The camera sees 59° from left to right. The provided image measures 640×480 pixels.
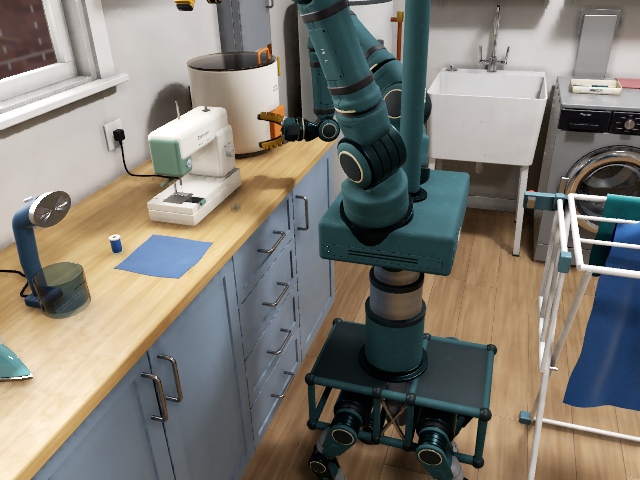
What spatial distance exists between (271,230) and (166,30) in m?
0.863

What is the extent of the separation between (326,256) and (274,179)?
0.595m

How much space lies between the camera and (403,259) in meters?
1.241

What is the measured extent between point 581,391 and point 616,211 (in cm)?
53.7

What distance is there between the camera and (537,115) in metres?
2.681

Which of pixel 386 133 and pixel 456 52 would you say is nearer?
pixel 386 133

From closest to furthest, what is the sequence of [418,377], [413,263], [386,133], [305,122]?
[386,133]
[413,263]
[418,377]
[305,122]

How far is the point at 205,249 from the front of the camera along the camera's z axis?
1432mm

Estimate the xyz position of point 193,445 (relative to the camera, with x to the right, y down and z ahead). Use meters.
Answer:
(-0.319, 0.519, 1.440)

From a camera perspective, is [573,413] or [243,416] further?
[573,413]

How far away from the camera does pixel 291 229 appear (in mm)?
1921

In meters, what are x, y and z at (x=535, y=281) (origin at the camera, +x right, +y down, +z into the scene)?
(1.080, 0.208, 2.859)

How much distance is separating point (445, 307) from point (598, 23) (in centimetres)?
166.3

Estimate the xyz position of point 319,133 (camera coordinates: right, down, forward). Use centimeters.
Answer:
(-0.1, -31.5, 169.0)

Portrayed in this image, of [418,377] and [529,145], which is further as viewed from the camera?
[529,145]

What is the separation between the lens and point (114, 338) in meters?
1.128

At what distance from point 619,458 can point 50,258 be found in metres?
1.869

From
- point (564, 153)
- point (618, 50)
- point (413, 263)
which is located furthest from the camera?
point (618, 50)

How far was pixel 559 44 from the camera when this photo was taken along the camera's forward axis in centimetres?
304.6

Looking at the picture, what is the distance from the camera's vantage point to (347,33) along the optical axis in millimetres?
1004

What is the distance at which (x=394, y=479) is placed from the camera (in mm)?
1857

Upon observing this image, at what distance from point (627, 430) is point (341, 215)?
1464 mm

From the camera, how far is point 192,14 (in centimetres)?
218.2
